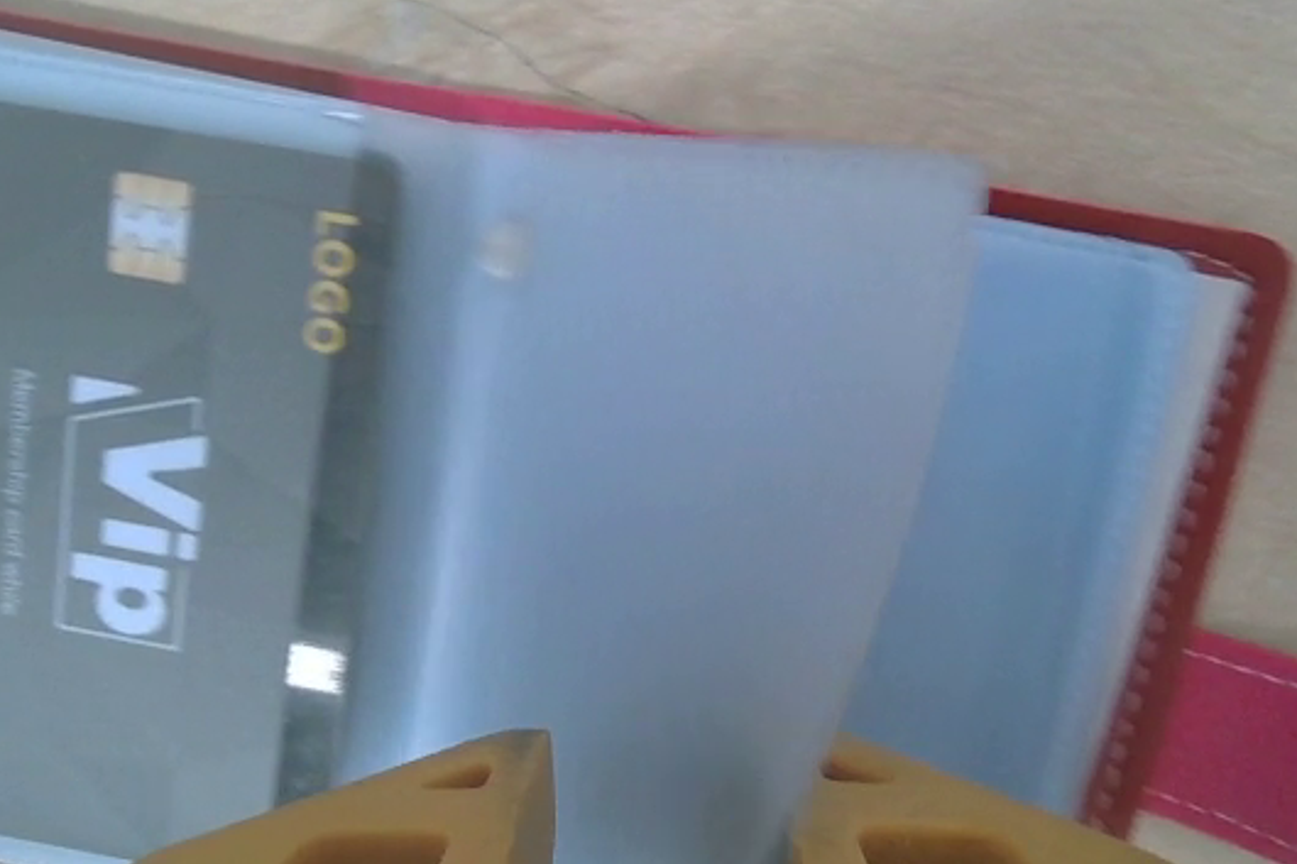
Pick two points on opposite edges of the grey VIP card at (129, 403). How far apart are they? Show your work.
True size ≈ 8.7 cm
Opposite edges: (79, 847), (161, 129)
Size in pixels = sqrt((161 - 79)^2 + (847 - 129)^2) = 723 px
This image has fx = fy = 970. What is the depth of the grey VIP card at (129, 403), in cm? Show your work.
Depth = focal length * true size / size in pixels = 970 * 8.7 / 723 = 11.7 cm
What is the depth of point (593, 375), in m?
0.11
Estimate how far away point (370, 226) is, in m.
0.10
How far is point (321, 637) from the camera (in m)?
0.11
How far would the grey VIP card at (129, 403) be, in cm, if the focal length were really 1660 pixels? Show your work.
Depth = focal length * true size / size in pixels = 1660 * 8.7 / 723 = 20.0 cm
